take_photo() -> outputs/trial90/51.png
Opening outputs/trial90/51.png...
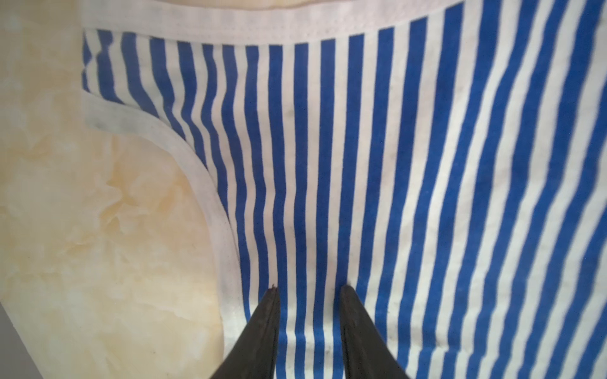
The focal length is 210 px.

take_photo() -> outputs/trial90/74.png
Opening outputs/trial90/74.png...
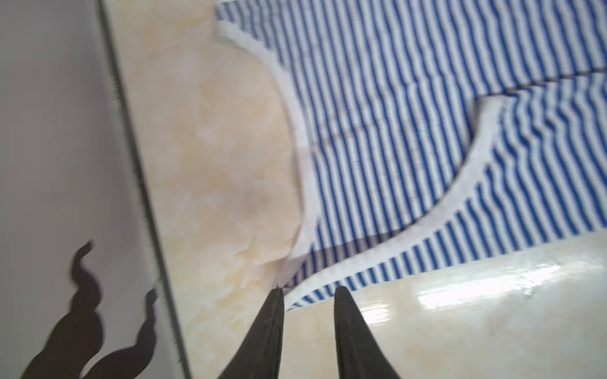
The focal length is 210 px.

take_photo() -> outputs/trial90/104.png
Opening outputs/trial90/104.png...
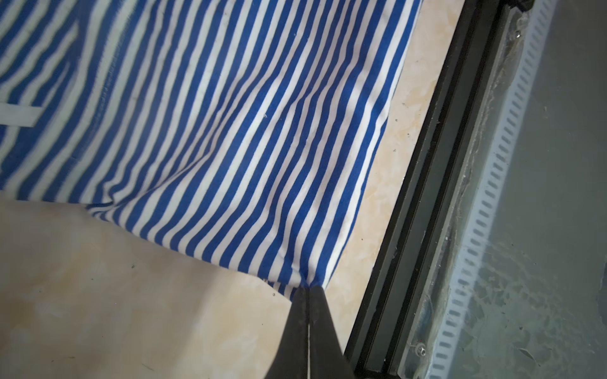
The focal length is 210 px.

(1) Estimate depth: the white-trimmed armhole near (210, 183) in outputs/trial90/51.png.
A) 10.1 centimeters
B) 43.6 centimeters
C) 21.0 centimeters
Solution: A
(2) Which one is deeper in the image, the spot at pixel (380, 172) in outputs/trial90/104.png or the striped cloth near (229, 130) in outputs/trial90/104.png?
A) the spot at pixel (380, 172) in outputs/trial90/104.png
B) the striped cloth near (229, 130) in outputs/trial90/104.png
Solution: A
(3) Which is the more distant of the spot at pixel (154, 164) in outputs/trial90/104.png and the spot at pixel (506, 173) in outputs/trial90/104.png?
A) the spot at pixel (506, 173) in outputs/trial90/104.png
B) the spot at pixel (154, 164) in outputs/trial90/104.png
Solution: A
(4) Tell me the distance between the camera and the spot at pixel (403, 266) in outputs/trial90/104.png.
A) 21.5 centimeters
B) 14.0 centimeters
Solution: A
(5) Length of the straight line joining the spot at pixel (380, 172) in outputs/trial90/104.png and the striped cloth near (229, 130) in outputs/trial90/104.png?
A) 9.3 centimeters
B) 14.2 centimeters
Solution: B
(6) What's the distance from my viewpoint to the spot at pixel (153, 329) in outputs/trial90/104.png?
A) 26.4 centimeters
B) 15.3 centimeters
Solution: B
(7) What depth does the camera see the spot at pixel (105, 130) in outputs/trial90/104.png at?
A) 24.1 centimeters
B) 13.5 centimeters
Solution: B
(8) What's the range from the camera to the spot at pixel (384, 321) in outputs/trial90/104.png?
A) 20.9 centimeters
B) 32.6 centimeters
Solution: A
